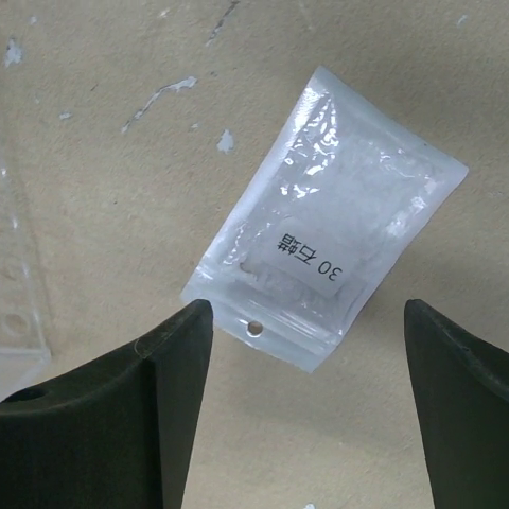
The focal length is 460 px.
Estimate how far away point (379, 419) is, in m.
0.189
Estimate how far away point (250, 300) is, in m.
0.170
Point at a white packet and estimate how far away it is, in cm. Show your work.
Pixel: (352, 185)
Edge pixels: (240, 339), (392, 121)
Apparent size = sqrt((392 - 240)^2 + (339 - 121)^2) = 266 px
Actual size ≈ 9.5 cm
Depth = focal length * actual size / apparent size = 460 * 9.5 / 266 = 16.4 cm
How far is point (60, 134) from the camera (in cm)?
15.2
